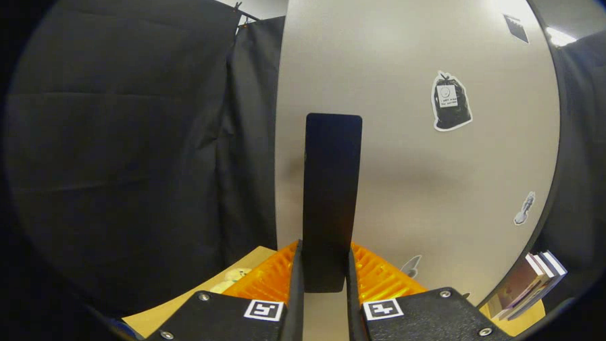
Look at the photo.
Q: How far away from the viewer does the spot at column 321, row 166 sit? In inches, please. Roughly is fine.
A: 4 inches.
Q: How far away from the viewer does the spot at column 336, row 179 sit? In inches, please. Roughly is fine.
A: 4 inches.
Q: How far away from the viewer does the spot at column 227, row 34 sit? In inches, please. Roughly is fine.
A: 42 inches.
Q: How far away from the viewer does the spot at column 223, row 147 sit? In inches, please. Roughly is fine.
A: 45 inches.
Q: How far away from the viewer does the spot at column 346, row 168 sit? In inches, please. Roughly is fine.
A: 4 inches.
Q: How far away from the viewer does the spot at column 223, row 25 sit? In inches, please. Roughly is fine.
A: 40 inches.
